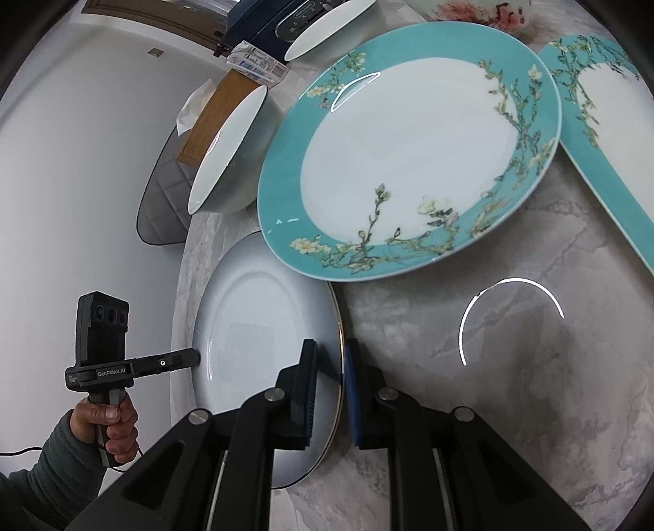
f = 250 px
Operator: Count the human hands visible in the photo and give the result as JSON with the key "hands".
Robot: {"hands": 1}
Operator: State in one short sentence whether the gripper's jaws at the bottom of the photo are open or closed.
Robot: The gripper's jaws are open.
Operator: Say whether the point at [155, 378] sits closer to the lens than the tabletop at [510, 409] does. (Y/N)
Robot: N
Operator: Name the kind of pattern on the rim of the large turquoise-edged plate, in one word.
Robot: Floral
